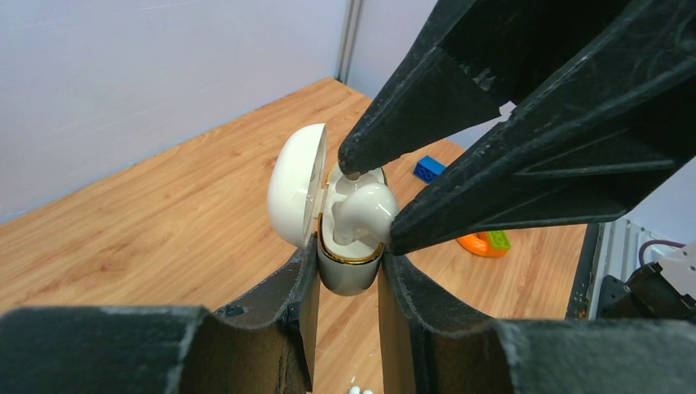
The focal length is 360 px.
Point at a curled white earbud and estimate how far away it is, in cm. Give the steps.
Location: (368, 209)
Edge pixels: (336, 214), (396, 214)
Size in the image = 396 − 336 = 60 px
Physical size ≈ 1.8 cm
Distance = focal length × physical size ÷ size in the image = 360 × 1.8 ÷ 60 = 10.8 cm
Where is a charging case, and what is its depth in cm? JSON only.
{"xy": [305, 200], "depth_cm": 10.3}
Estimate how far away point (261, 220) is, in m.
0.568
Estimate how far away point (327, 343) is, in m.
0.450
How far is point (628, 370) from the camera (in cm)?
3.2
